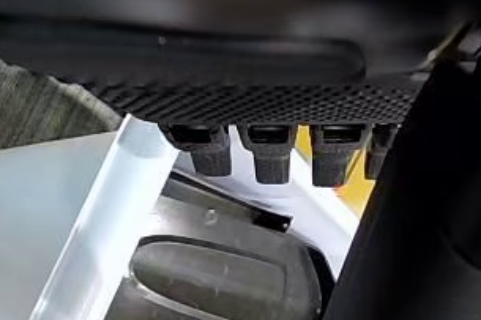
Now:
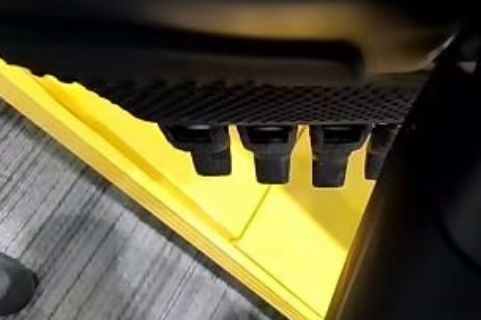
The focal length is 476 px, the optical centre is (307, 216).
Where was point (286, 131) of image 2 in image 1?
on the gripper
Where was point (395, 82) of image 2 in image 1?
on the gripper
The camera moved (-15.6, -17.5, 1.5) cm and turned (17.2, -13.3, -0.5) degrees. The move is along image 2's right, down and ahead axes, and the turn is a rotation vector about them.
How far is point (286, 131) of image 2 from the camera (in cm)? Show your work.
Match in image 1: it moves with the camera, so can't triangulate
Depth ≈ 13.7 cm
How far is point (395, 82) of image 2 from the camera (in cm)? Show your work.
Match in image 1: it moves with the camera, so can't triangulate
Depth ≈ 7.1 cm
